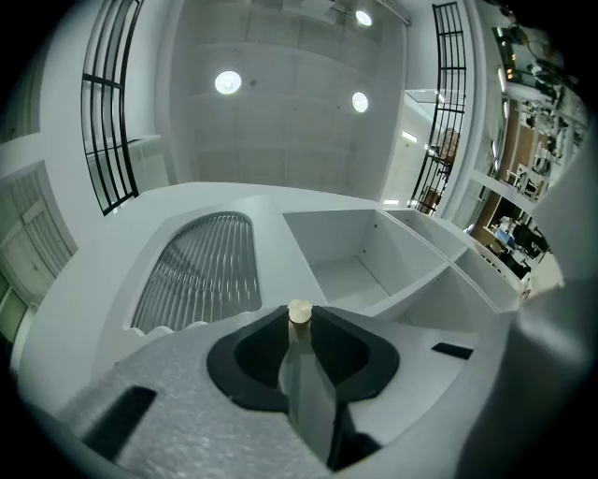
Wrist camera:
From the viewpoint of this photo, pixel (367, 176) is 4.4 m away.
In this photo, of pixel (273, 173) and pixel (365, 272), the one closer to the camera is pixel (365, 272).
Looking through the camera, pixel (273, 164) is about 3.8 m away.
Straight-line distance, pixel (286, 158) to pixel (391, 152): 3.3 m.
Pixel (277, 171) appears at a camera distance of 4.0 m.
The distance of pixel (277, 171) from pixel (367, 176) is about 3.1 m.
